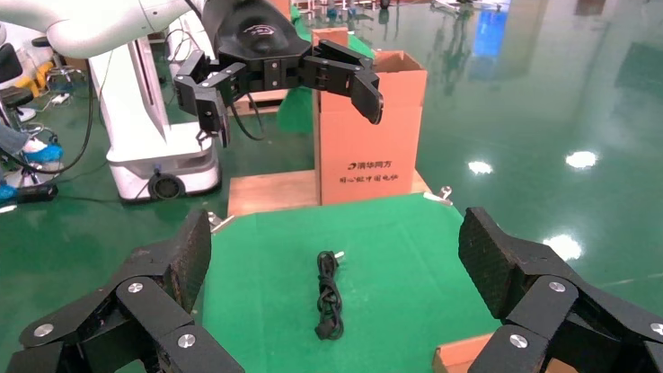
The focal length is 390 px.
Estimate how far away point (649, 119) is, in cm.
279.0
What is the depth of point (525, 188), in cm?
215.4
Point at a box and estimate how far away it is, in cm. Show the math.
Position in the image: (364, 151)
Edges: (315, 129), (420, 125)
Size in the image = sqrt((420 - 315)^2 + (129 - 125)^2) = 105 px
Actual size ≈ 42.4 cm
Distance from the camera = focal length * actual size / size in the image = 390 * 42.4 / 105 = 157.5 cm
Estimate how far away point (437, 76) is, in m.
3.638
